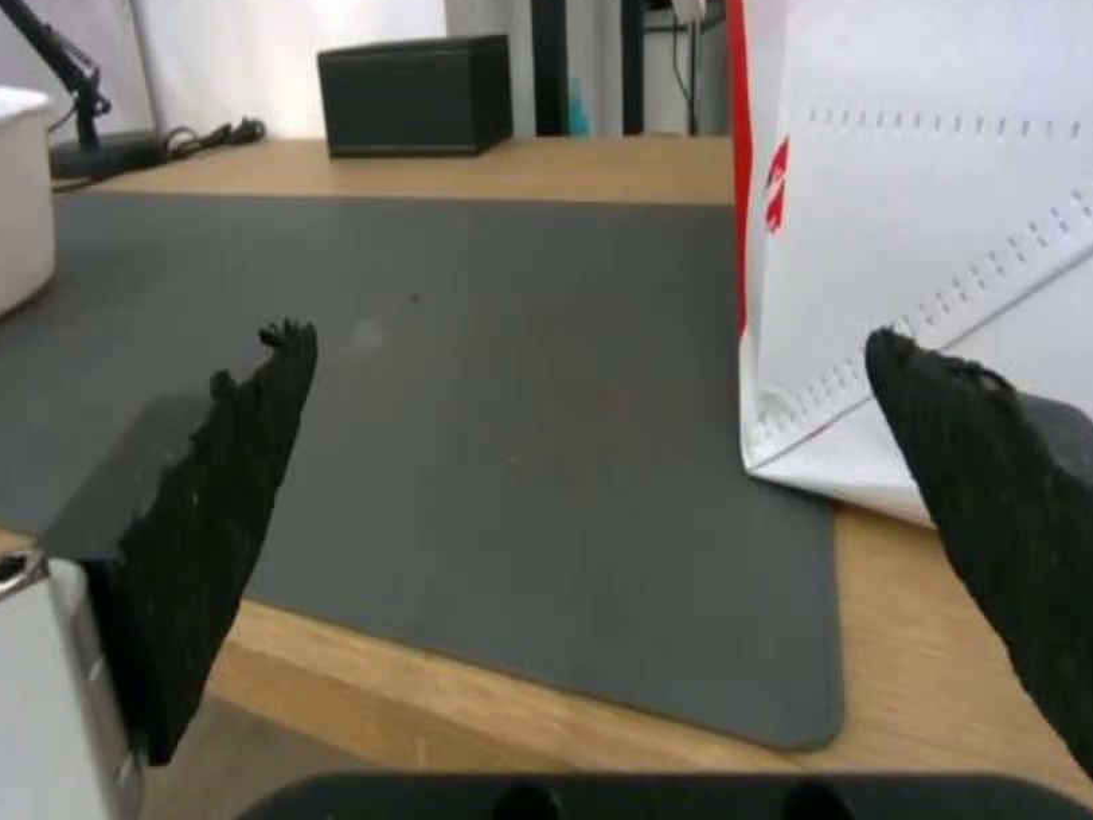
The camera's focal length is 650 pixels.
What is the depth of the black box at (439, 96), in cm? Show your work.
Physical size: about 22.7 cm
Edge pixels: (324, 105), (509, 92)
Size in the image = sqrt((509 - 324)^2 + (105 - 92)^2) = 185 px
Depth = focal length * physical size / size in the image = 650 * 22.7 / 185 = 79.8 cm
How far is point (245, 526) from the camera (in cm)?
10.2
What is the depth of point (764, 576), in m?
0.211
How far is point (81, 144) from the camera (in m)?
0.869
